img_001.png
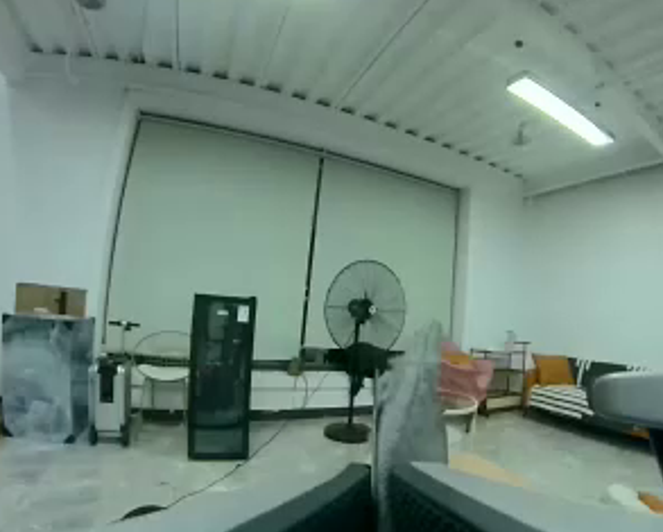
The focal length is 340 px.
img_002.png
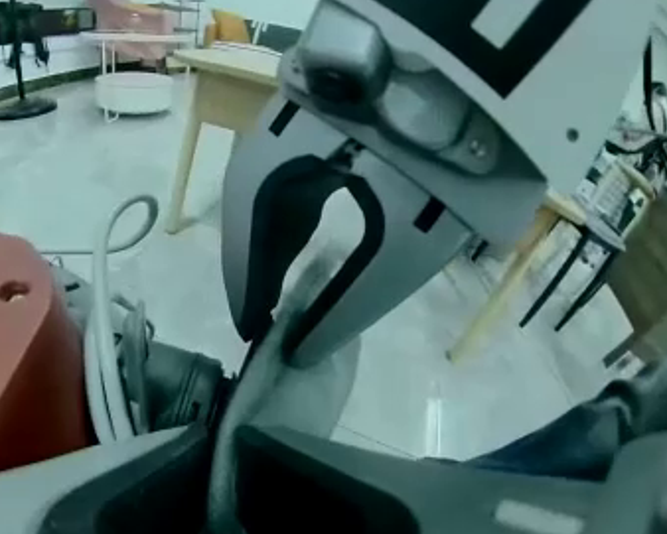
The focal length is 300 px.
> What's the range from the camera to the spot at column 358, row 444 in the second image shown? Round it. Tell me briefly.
Approximately 0.6 m.
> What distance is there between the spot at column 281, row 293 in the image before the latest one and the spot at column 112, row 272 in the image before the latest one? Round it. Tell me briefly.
~1.5 m
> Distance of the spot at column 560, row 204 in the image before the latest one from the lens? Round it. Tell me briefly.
Roughly 3.7 m.
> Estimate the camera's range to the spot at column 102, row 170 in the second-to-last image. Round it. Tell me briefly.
About 2.6 m.
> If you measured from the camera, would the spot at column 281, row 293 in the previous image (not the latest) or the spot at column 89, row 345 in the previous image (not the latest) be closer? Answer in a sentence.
The spot at column 89, row 345 in the previous image (not the latest) is closer to the camera.
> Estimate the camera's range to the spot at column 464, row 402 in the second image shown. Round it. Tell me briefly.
It's 0.7 m away.
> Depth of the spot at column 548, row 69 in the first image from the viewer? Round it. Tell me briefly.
Roughly 2.1 m.
